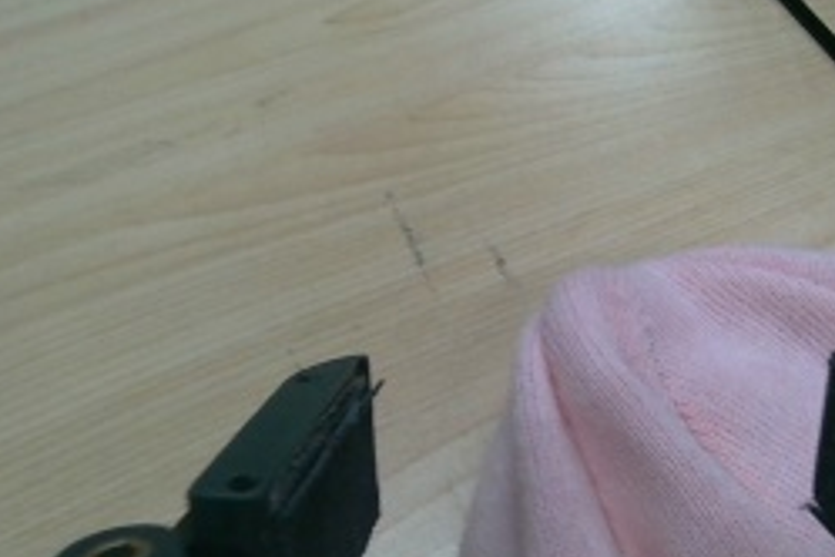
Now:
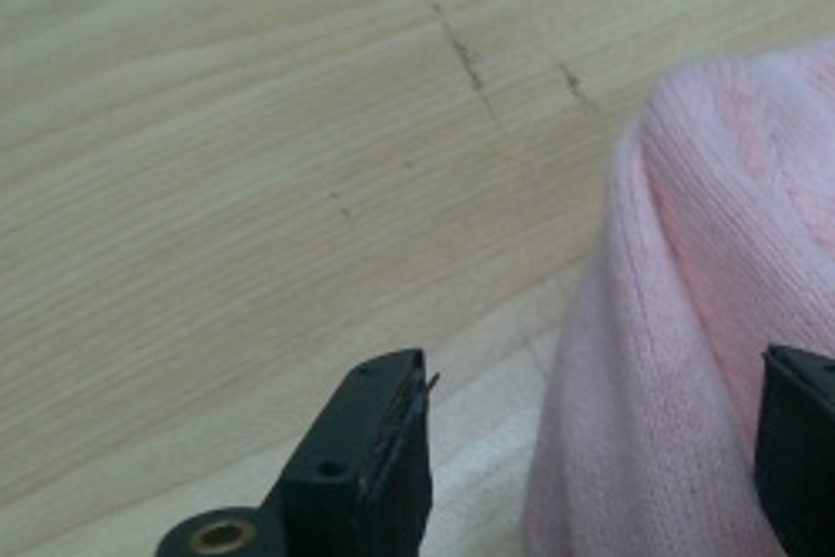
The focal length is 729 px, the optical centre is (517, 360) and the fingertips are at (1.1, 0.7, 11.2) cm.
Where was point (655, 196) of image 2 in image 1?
[551, 377]
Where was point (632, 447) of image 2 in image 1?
out of view
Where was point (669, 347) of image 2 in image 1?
[558, 503]
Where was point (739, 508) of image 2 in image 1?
out of view
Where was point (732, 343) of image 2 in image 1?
[615, 497]
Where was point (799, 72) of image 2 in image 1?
[671, 275]
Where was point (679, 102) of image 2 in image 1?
[569, 302]
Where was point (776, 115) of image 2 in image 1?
[649, 313]
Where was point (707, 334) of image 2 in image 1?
[595, 489]
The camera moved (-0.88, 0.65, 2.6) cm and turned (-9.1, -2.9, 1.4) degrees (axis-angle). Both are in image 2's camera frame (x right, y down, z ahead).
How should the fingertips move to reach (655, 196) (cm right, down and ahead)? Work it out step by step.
Same point in image 1: (551, 377)
Lens distortion: small
Without the rotation = (551, 377) rotated by (9.1, 2.9, -1.4) degrees = (588, 259)
Parallax in x = 588 - 655 = -67 px
Pixels from centre = 588 - 517 = 71 px
Depth = (focal length * move right - pixels from centre * move ahead) / parallax = (729 * (-0.88) - 71 * 2.6) / (-67) = (-641.52 - 184.6) / (-67) = -826.12 / (-67) = 12.3 cm
Right of the camera = (x - centre x) * depth / focal length = (655 - 517) * 12.3 / 729 = 2.3 cm
Down from the camera = (y - centre y) * depth / focal length = (196 - 360) * 12.3 / 729 = -2.8 cm
Offset = (right, down, depth) - fingertips = (2.3, -2.8, 12.3) - (1.1, 0.7, 11.2) = (1.2, -3.5, 1.1) cm
If I closed now, would that point be between the fingertips? no
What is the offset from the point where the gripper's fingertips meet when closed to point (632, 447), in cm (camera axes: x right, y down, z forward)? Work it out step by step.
Same point in image 1: out of view, so can't triangulate
Depth ~ 12.5 cm
Right of the camera = (x - centre x) * depth / focal length = (632 - 517) * 12.5 / 729 = 2.0 cm
Down from the camera = (y - centre y) * depth / focal length = (447 - 360) * 12.5 / 729 = 1.5 cm
Offset = (right, down, depth) - fingertips = (2.0, 1.5, 12.5) - (1.1, 0.7, 11.2) = (0.9, 0.8, 1.3) cm
If I closed now, would that point be between the fingertips? maybe
